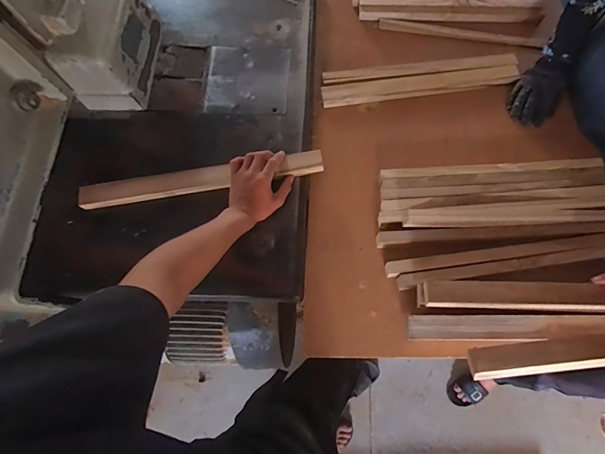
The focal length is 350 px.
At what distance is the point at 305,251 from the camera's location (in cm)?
70.8

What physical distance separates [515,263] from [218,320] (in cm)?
75.3

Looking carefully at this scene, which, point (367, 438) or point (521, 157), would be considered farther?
point (367, 438)

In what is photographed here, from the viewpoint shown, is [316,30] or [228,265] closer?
[228,265]

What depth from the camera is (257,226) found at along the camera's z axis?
2.275 ft

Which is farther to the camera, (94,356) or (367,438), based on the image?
(367,438)

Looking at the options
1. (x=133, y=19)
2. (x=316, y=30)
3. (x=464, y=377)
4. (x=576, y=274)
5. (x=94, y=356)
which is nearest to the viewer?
(x=94, y=356)

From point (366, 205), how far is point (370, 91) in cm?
28.1

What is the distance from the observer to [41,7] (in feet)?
2.12

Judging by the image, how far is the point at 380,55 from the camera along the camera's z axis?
0.87 m

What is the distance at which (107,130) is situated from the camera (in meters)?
0.76

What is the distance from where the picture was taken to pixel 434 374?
4.358 feet

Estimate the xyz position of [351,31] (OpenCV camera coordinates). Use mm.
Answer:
(126, -491, 877)

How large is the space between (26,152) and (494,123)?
935 millimetres

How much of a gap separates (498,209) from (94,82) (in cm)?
79.8

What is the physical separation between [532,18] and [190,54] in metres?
0.86

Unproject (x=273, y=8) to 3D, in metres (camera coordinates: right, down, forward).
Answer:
(-0.068, -0.545, 0.897)

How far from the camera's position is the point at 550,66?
2.510 ft

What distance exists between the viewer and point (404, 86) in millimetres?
808

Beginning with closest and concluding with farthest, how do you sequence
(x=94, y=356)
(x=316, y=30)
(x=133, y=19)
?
(x=94, y=356)
(x=133, y=19)
(x=316, y=30)

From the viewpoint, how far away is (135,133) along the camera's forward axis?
31.08 inches

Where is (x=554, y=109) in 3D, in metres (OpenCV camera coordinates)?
(0.580, -0.270, 0.753)

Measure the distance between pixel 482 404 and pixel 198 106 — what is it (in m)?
1.40
